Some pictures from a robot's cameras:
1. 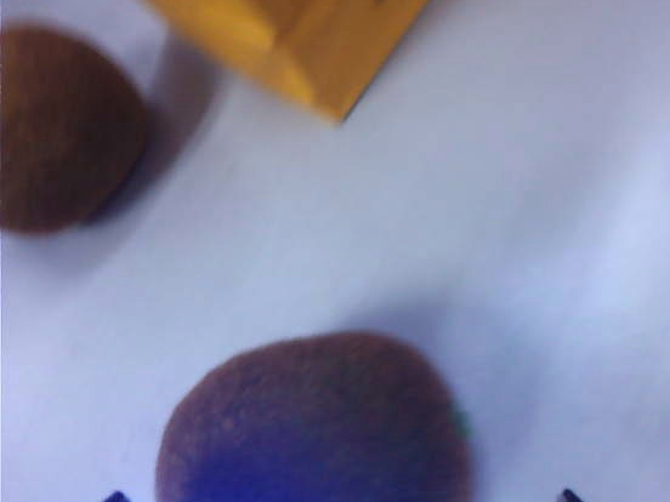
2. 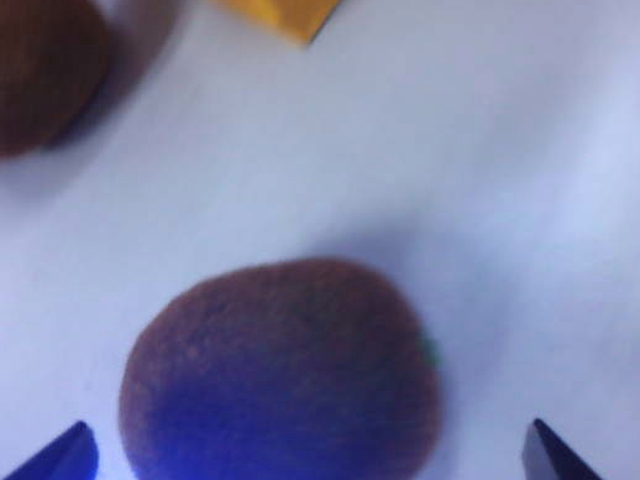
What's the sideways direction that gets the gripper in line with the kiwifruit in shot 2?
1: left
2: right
1
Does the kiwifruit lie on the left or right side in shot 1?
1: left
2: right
1
